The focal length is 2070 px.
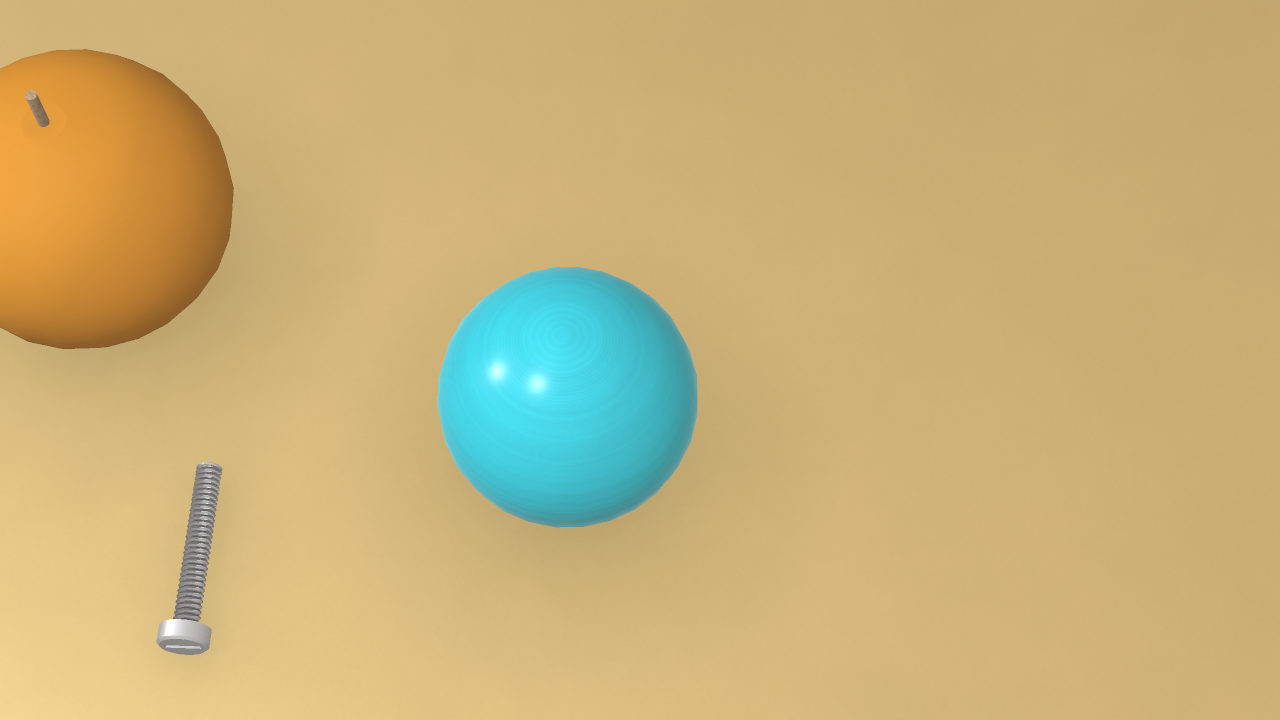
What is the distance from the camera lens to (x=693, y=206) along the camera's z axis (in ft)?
1.668

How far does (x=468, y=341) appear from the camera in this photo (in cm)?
43.7

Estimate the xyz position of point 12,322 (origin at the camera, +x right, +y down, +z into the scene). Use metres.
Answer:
(-0.139, -0.008, 0.459)

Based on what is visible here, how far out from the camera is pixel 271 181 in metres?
0.513

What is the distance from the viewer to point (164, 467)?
47.8cm

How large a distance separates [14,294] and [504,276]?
0.115 metres

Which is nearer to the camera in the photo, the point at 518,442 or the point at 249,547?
the point at 518,442

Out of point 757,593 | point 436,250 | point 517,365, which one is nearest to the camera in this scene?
point 517,365

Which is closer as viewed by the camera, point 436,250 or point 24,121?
point 24,121

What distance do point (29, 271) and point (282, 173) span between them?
0.086 meters

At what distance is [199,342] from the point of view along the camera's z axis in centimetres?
49.3

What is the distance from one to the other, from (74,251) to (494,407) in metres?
0.098

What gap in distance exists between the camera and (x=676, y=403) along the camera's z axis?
43.7 centimetres

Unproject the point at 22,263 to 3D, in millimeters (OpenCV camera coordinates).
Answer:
(-132, -21, 444)

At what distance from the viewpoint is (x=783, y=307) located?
495 mm

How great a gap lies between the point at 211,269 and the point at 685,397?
0.116 m

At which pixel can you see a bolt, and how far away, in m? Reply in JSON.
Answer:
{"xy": [194, 569], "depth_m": 0.457}

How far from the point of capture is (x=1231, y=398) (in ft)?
1.581
